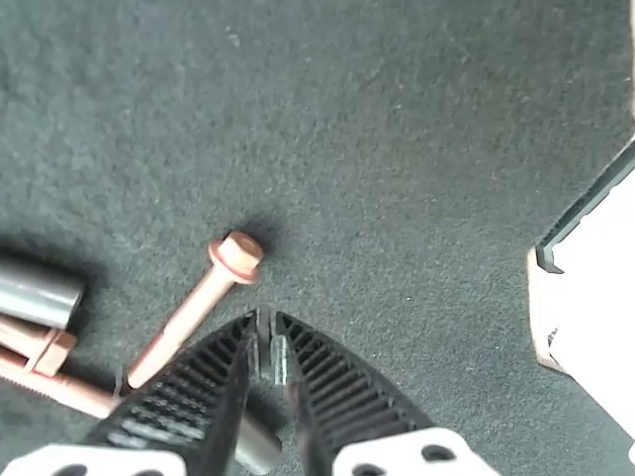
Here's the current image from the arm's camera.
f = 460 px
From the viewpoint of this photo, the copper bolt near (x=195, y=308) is 6.6 in away.
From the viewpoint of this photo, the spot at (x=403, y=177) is 6.4 in away.
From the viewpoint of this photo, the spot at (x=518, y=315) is 7.9 in away.
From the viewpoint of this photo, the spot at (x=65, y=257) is 6.3 in away.
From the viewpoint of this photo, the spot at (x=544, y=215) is 6.9 in away.
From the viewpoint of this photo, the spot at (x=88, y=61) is 5.2 in away.
